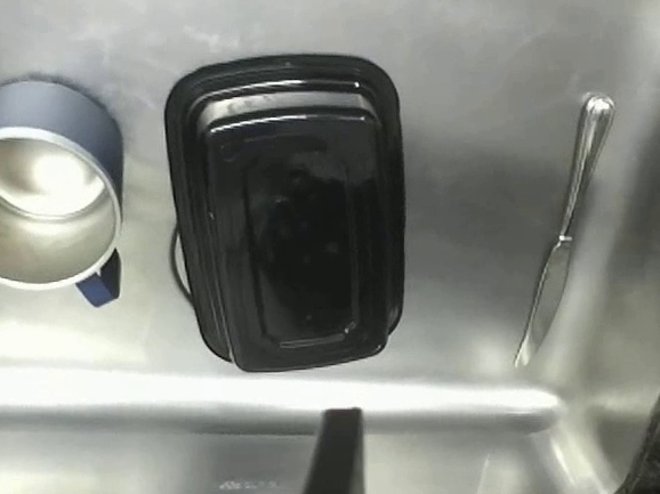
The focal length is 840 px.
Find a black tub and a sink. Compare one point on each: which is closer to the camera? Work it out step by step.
Black tub: at (298, 232), depth ≈ 52.7 cm
Sink: at (475, 210), depth ≈ 60.5 cm
Compare the depths: 52.7 < 60.5
Closer to the camera: black tub
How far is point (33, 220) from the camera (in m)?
0.514
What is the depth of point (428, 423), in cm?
70.8
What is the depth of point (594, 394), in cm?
69.3
